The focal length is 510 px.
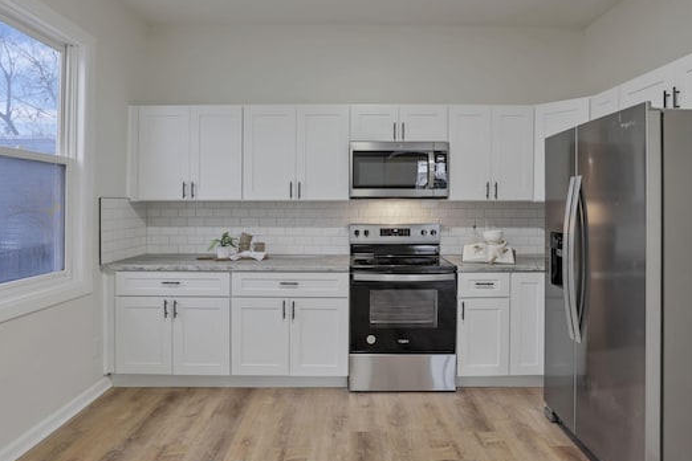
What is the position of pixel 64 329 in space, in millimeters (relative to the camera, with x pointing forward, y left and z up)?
(3078, 1661, -580)

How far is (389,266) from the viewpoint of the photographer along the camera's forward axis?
353 centimetres

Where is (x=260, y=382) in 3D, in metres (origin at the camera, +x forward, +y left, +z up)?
(3.64, 0.60, -1.06)

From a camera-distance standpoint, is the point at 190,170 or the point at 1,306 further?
the point at 190,170

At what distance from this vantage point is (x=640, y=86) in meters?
2.69

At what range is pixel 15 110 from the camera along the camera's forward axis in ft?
8.92

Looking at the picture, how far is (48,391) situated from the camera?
292cm

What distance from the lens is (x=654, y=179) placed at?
6.49 ft

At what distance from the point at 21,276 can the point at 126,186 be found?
47.2 inches

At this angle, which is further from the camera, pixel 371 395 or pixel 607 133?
pixel 371 395

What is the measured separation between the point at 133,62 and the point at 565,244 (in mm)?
3363

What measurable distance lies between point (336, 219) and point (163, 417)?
74.9 inches

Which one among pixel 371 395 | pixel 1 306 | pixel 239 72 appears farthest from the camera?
pixel 239 72

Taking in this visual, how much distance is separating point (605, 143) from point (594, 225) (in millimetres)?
381

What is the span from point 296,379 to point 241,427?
70 centimetres

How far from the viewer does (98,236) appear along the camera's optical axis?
11.5 feet

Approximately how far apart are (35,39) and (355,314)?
2.54 meters

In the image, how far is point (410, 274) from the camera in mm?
3501

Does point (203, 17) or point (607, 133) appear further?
point (203, 17)

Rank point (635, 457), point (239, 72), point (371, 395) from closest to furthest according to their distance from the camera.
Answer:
point (635, 457)
point (371, 395)
point (239, 72)

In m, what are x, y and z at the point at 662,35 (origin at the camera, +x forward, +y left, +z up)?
(3.06, -1.95, 1.20)

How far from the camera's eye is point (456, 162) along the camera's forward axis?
380 centimetres

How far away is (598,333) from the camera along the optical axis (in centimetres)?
236
